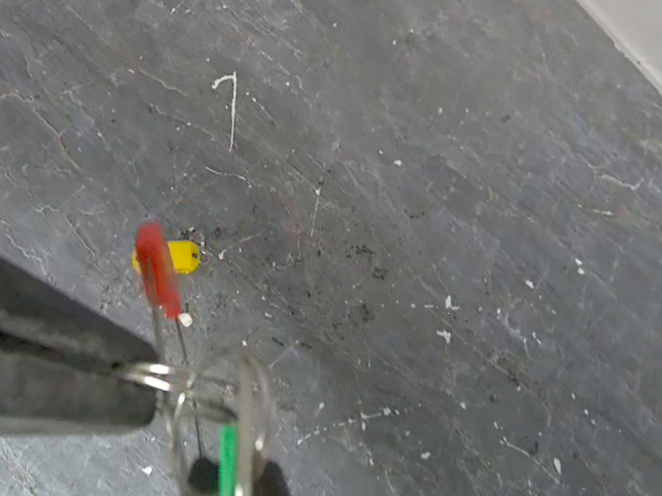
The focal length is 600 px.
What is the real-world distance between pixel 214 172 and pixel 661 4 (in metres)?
0.476

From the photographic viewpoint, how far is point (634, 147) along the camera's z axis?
61.2 cm

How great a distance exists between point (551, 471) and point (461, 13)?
37.6 cm

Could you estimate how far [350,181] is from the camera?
1.642ft

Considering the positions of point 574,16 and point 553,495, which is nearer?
point 553,495

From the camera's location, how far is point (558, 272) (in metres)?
0.543

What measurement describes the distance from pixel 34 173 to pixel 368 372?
27.8 cm

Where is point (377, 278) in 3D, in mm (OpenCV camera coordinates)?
(31, 19, 485)

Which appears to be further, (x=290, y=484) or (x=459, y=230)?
(x=459, y=230)

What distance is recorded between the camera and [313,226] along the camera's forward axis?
0.478 metres

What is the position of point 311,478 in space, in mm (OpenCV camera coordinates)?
(-18, 139, 431)

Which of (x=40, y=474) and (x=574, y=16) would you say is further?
(x=574, y=16)

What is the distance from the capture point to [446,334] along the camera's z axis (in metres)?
0.493

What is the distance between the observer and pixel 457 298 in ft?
1.655

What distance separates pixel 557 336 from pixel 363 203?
181 millimetres

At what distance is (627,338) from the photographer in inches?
21.55

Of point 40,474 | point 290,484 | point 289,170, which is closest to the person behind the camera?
point 40,474

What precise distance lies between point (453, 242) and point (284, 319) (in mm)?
157

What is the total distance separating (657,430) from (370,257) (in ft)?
0.826

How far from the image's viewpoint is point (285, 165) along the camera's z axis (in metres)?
0.483

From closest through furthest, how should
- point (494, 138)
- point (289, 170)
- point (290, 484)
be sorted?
1. point (290, 484)
2. point (289, 170)
3. point (494, 138)

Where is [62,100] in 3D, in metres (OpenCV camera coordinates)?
(-0.210, -0.107, 0.434)

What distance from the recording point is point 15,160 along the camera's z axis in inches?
16.19
